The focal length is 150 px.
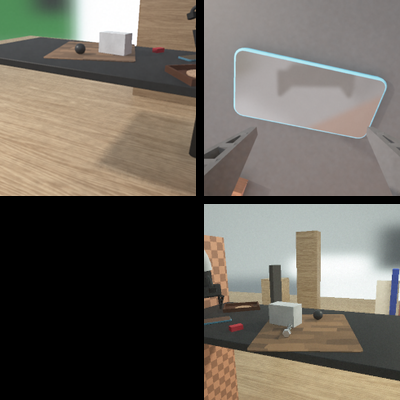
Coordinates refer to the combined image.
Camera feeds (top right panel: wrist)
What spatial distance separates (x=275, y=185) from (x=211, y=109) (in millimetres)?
130

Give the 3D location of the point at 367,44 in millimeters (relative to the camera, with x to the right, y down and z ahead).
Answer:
(58, -48, 127)

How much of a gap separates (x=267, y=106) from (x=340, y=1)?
114 millimetres

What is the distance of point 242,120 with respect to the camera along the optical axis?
0.557 ft

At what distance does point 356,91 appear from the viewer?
135 mm

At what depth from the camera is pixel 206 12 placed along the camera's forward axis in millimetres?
131

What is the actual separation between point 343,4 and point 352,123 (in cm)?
10.9

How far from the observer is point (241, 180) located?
7.93 inches

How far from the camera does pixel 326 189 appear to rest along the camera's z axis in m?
0.20

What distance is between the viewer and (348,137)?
0.17 m

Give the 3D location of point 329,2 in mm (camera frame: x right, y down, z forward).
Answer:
(22, -78, 118)

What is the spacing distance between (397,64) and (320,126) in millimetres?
94

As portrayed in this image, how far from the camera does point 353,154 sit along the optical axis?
6.84 inches

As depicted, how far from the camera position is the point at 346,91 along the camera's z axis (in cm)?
13.6

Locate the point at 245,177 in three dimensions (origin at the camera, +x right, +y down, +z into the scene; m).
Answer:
(-0.075, 0.108, 0.204)

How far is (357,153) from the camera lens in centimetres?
17.3

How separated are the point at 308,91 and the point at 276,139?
7.5 centimetres
